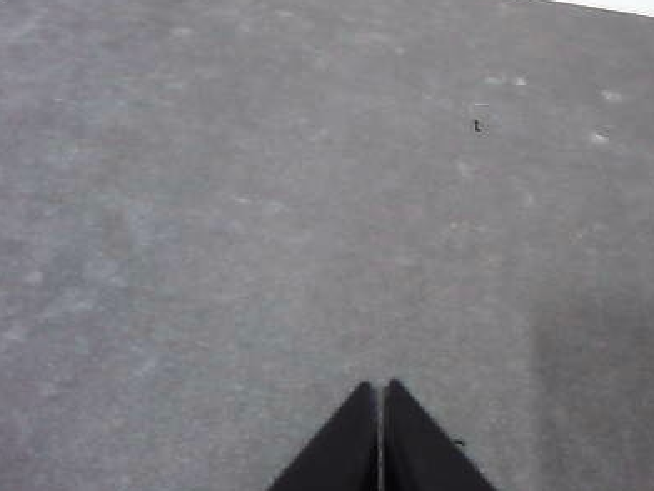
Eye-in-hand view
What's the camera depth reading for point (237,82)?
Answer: About 20 inches
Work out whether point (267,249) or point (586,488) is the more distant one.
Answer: Point (267,249)
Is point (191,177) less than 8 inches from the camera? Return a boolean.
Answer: False
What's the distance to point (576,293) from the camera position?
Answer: About 14 inches
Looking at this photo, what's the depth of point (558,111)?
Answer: About 20 inches
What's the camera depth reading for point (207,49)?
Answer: About 21 inches
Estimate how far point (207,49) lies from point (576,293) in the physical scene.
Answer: About 12 inches
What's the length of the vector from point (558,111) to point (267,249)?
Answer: About 10 inches
